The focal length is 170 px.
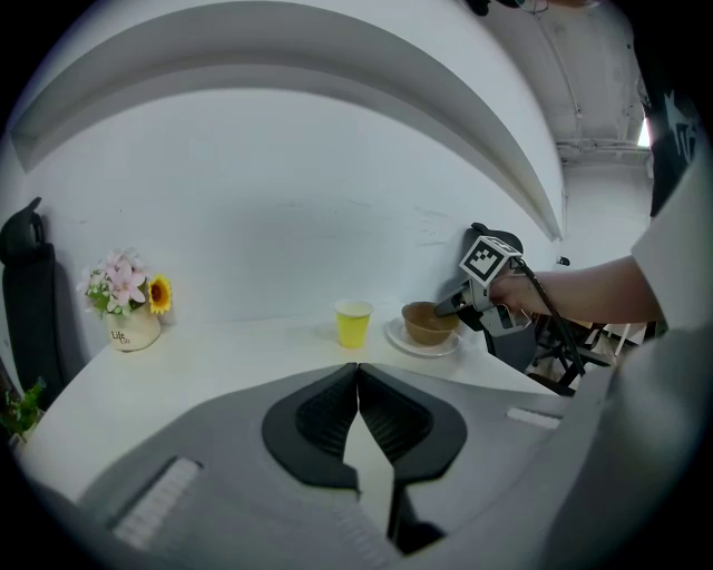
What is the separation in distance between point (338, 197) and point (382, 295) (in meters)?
0.303

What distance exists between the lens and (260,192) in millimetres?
306

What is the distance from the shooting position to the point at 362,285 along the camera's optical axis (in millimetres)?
468

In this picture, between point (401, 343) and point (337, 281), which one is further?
point (337, 281)

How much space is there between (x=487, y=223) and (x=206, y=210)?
1.030m

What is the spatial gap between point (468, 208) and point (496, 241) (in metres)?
0.459

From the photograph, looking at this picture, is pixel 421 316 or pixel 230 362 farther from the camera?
pixel 421 316

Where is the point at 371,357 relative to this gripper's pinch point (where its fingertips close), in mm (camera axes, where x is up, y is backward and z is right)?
(-78, -170, 18)

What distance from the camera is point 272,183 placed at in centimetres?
31.1

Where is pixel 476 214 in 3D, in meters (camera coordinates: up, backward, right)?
(0.300, -0.610, 0.520)

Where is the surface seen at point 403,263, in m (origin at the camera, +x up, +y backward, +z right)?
(0.062, -0.507, 0.147)

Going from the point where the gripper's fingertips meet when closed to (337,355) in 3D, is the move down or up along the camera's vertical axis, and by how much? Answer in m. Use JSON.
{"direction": "down", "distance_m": 0.074}

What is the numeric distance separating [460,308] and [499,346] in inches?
14.48

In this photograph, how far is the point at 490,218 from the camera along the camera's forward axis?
670 millimetres

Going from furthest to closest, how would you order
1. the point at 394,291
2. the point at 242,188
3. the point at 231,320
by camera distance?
the point at 394,291, the point at 231,320, the point at 242,188

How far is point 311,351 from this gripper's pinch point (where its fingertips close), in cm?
21.0

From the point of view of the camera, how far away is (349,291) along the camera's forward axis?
0.455 m

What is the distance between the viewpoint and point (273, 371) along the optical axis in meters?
0.230

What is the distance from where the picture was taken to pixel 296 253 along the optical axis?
0.375 meters

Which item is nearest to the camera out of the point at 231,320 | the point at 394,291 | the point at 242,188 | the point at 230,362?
the point at 230,362

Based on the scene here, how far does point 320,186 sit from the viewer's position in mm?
354

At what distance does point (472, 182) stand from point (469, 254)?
56.6 centimetres

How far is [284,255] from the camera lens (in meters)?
0.365

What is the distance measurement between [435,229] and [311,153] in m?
0.440

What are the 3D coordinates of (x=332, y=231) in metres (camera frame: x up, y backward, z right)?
(0.127, -0.394, -0.058)

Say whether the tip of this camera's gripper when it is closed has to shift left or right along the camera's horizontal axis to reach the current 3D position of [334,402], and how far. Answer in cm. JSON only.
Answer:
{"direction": "left", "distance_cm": 2.0}

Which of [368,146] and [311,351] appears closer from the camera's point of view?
[311,351]
